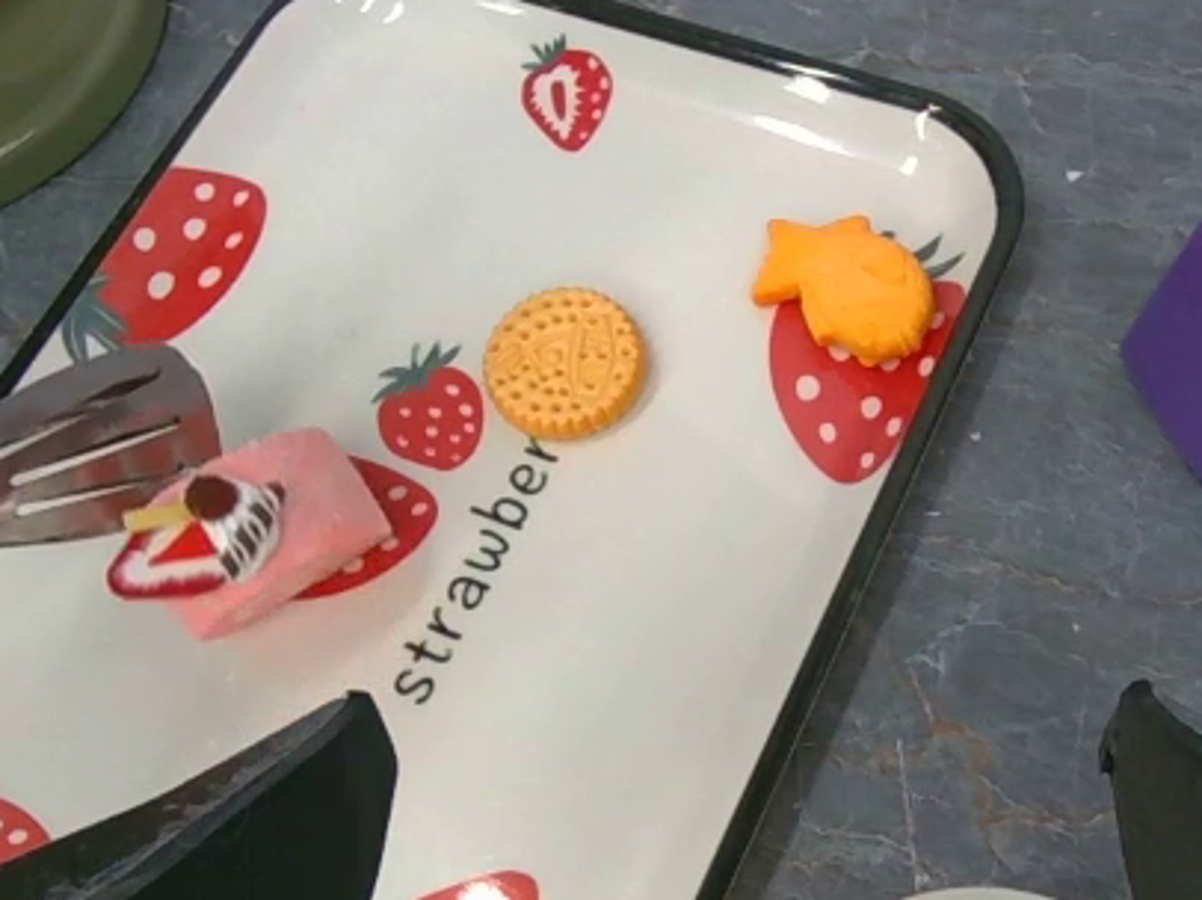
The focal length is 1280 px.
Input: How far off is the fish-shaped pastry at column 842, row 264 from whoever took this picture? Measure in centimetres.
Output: roughly 36.9 centimetres
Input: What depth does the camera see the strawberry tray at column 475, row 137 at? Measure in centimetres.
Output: roughly 41.8 centimetres
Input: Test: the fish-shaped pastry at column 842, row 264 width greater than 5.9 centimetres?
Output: no
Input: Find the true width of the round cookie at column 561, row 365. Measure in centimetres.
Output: roughly 4.8 centimetres
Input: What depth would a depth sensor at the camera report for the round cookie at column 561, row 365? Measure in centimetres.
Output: roughly 37.2 centimetres
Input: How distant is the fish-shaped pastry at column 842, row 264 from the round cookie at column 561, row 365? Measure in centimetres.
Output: roughly 8.6 centimetres
